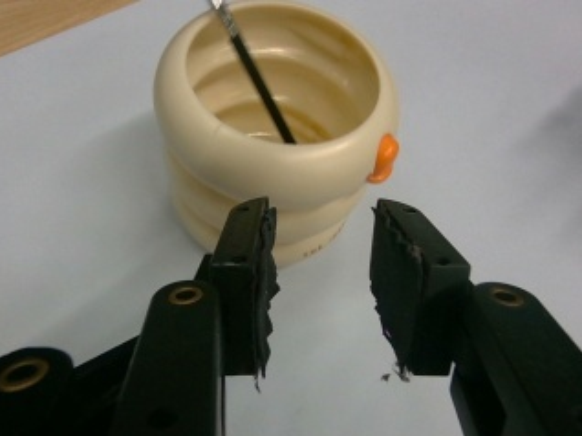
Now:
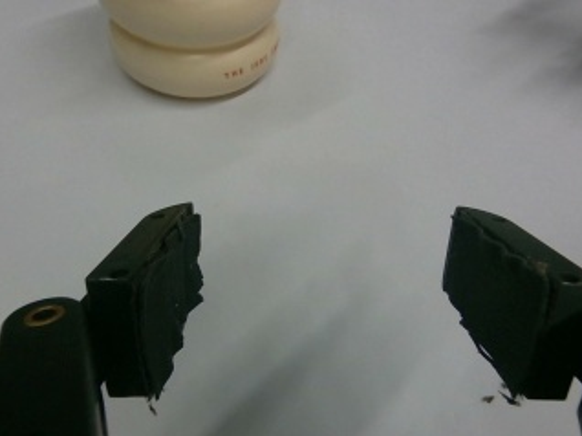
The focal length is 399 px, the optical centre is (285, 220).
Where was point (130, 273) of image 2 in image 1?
on the gripper
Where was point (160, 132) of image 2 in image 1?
hidden
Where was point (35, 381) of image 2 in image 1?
on the gripper
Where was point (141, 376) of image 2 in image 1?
on the gripper
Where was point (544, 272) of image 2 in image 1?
on the gripper
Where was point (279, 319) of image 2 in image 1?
out of view
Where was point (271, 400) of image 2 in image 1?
out of view
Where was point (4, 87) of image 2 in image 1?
[57, 246]
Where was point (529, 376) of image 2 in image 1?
on the gripper
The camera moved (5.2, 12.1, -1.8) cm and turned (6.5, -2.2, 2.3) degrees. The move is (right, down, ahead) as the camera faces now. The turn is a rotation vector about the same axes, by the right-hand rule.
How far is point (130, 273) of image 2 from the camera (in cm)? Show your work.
Same point in image 1: it moves with the camera, so can't triangulate
Depth by eye ≈ 7.0 cm
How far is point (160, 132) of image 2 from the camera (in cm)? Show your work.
Same point in image 1: hidden, so can't triangulate
Depth by eye ≈ 22.3 cm
